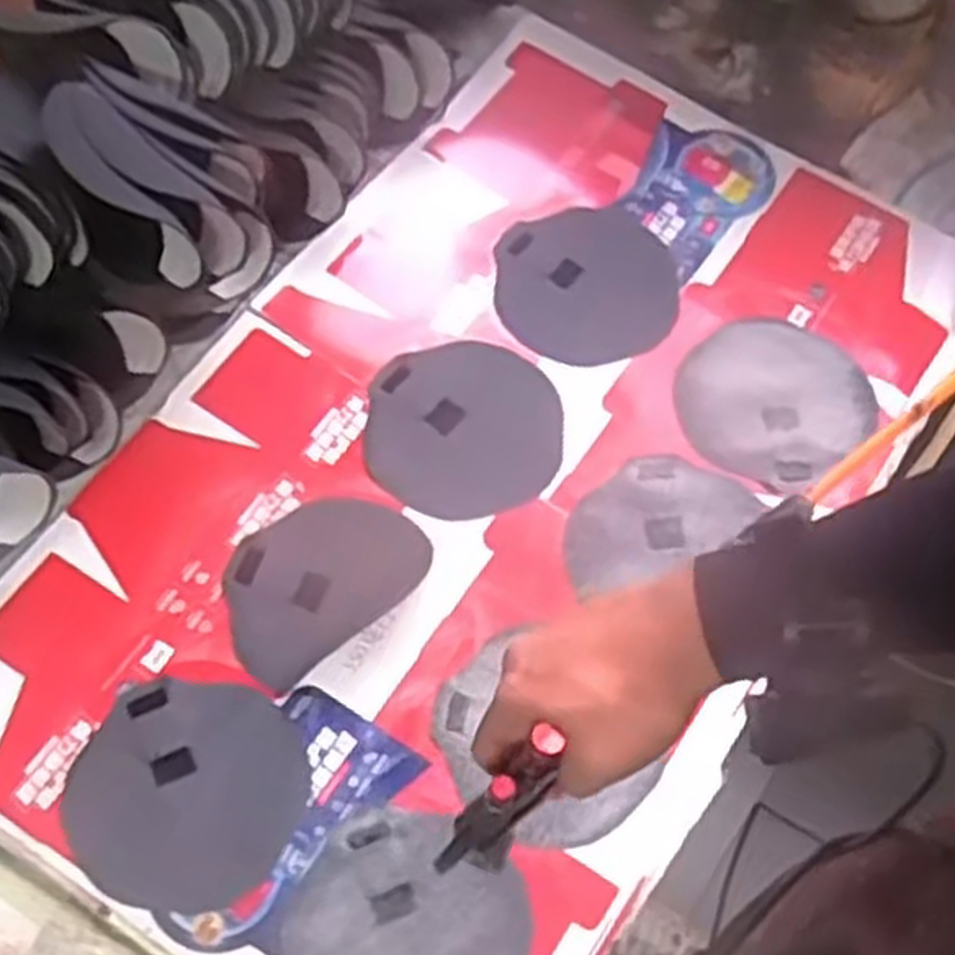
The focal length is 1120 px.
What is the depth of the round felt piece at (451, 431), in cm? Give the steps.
Edges: (363, 431), (564, 431)
Real span ≈ 14.7 cm
Apparent span = 564 − 363 = 201 px
Distance from the camera = focal length × real span ÷ apparent span = 1120 × 14.7 ÷ 201 = 81.9 cm
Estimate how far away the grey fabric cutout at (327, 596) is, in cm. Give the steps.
Edges: (237, 658), (412, 520)
Real span ≈ 15.2 cm
Apparent span = √((412 − 237)² + (658 − 520)²) = 223 px
Distance from the camera = focal length × real span ÷ apparent span = 1120 × 15.2 ÷ 223 = 76.3 cm
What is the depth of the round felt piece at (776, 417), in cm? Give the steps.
Edges: (712, 332), (829, 468)
Real span ≈ 13.5 cm
Apparent span = √((829 − 712)² + (468 − 332)²) = 179 px
Distance from the camera = focal length × real span ÷ apparent span = 1120 × 13.5 ÷ 179 = 84.5 cm
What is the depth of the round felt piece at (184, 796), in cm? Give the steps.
Edges: (60, 798), (309, 796)
Real span ≈ 15.7 cm
Apparent span = √((309 − 60)² + (798 − 796)²) = 249 px
Distance from the camera = focal length × real span ÷ apparent span = 1120 × 15.7 ÷ 249 = 70.6 cm
